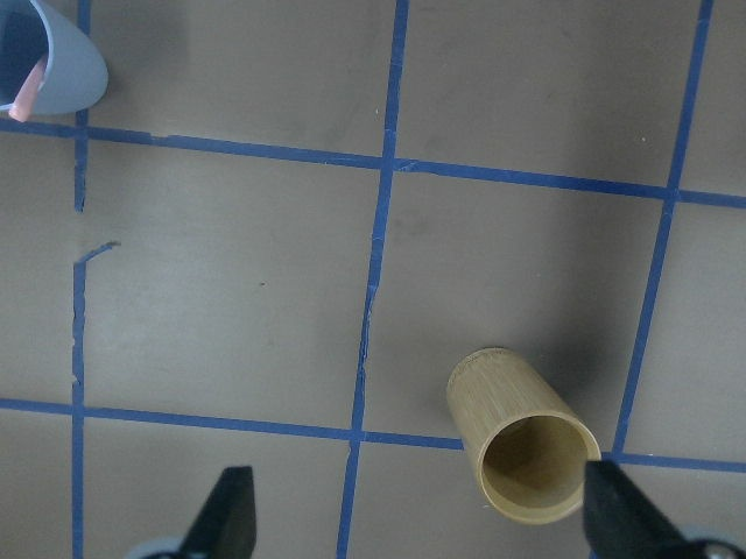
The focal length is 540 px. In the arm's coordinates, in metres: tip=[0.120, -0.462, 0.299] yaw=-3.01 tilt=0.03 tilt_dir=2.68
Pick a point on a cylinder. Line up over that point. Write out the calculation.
Cylinder: at (529, 447)
Spot straight below the gripper: (382, 303)
Offset right in the image ≈ 0.114 m
Offset up in the image ≈ -0.113 m
Image right, in the arm's axes = (cos(yaw), sin(yaw)) = (cos(-3.01), sin(-3.01)) = (-0.991, -0.131)
Image up, in the arm's axes = (-sin(yaw), cos(yaw)) = (0.131, -0.991)
Move = offset right * image right + offset up * image up = 0.114 * (-0.991, -0.131) + (-0.113) * (0.131, -0.991) = (-0.128, 0.097) m
Target = tip + move = (0.120, -0.462) + (-0.128, 0.097) = (-0.008, -0.365) m
Distance to move = sqrt((-0.128)^2 + 0.097^2) = 0.161 m
Lined up before the move (within 0.02 m)? 0.161 >= 0.02, so no
